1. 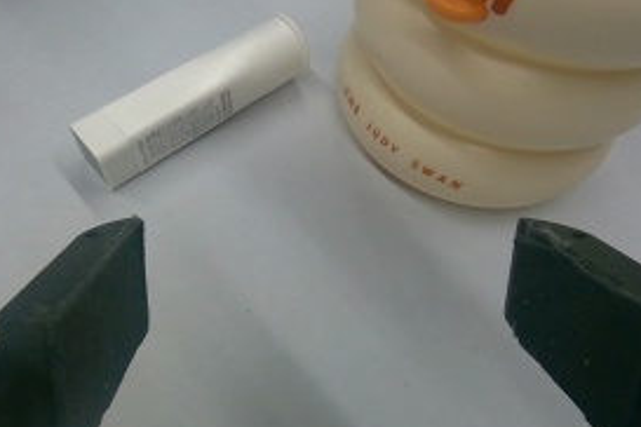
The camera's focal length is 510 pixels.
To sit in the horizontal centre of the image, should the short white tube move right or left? right
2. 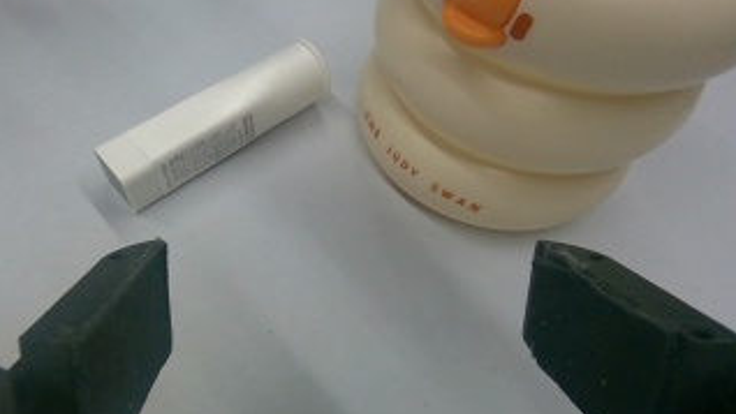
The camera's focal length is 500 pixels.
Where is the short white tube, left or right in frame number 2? left
